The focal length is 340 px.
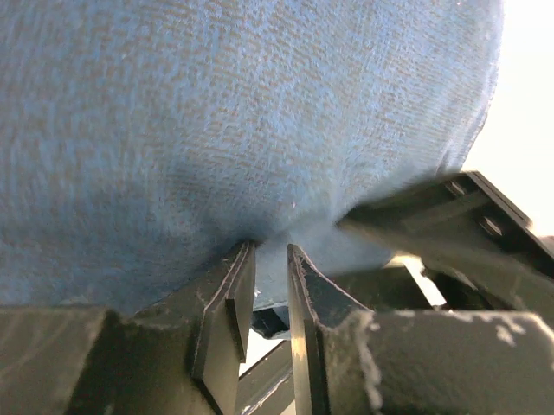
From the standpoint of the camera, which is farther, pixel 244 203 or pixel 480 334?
pixel 244 203

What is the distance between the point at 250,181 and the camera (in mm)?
122

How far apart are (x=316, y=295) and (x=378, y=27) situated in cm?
9.7

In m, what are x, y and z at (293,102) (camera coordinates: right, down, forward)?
(0.004, -0.036, 0.114)

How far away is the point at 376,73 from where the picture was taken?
13.0cm

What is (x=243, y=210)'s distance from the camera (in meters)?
0.13

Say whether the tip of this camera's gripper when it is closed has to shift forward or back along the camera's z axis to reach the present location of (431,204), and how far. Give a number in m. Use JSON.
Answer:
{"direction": "forward", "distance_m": 0.034}

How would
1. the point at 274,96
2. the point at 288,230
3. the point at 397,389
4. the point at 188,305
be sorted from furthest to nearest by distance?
the point at 288,230, the point at 274,96, the point at 188,305, the point at 397,389

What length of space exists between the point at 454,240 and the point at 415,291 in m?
0.09

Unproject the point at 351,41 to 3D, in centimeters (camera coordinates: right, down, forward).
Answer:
(2.5, -5.8, 11.6)

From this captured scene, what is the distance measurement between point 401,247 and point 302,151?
76mm

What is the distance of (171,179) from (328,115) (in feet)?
0.20

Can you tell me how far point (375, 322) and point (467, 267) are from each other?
0.474 ft

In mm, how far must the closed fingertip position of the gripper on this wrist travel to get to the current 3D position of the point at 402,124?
82

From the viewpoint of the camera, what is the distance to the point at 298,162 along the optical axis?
129 mm

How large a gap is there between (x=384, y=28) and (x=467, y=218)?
108 mm

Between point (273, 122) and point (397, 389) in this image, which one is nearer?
point (397, 389)

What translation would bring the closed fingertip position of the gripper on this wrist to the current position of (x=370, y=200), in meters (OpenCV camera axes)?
(0.054, -0.021, 0.034)

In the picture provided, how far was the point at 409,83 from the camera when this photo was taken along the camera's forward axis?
0.465ft

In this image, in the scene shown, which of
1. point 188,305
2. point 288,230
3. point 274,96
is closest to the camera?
point 188,305

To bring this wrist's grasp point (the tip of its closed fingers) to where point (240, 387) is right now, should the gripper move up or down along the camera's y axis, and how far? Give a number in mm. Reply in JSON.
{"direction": "down", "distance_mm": 210}

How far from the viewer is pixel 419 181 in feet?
0.61

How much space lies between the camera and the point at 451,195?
0.19m

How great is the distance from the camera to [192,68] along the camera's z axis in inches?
3.54

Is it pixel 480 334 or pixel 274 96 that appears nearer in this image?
pixel 480 334

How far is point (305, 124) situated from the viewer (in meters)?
0.12

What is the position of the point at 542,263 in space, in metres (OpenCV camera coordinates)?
(0.118, 0.024, 0.149)
